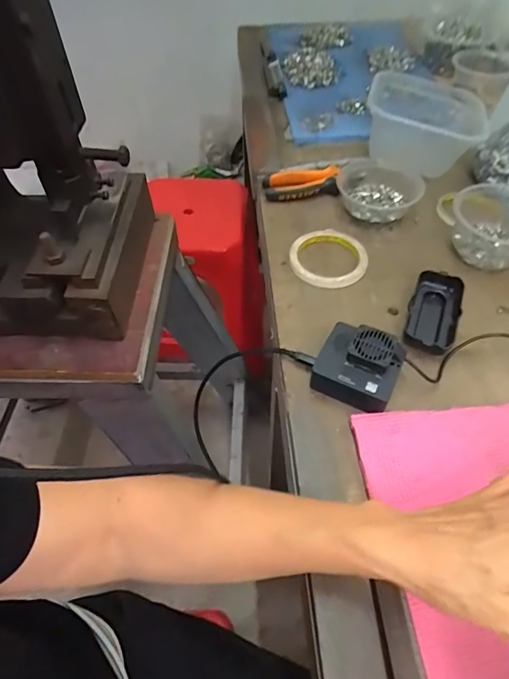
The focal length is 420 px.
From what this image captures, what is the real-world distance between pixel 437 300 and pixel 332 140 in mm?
383

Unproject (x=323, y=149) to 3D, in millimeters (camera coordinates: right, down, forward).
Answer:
(116, -319, 712)

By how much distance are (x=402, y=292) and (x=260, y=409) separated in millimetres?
700

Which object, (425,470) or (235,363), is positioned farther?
(235,363)

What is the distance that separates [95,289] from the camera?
18.23 inches

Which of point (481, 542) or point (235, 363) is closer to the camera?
point (481, 542)

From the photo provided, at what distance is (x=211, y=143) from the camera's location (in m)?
1.466

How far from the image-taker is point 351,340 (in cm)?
42.3

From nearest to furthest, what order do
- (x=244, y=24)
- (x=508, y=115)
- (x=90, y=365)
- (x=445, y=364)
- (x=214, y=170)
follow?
(x=445, y=364), (x=90, y=365), (x=508, y=115), (x=244, y=24), (x=214, y=170)

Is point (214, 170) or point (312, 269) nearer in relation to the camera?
point (312, 269)

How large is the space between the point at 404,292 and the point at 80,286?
374 mm

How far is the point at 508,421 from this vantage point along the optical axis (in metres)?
0.395

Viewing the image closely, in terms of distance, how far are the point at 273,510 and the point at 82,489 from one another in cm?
12.8

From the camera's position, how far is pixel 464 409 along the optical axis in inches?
16.02

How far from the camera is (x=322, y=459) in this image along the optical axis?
0.398 metres

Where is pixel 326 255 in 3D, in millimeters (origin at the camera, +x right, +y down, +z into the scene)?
(94, -109, 553)

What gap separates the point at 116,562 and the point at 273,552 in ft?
0.377

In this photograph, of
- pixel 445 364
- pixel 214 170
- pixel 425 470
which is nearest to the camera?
pixel 425 470

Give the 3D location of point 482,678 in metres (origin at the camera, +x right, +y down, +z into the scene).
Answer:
(0.156, 0.231, 0.290)

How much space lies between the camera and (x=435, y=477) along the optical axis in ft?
1.214

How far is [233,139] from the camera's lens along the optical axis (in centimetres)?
149.4

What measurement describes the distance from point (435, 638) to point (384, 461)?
0.130 meters

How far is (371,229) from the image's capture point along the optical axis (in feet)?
1.892
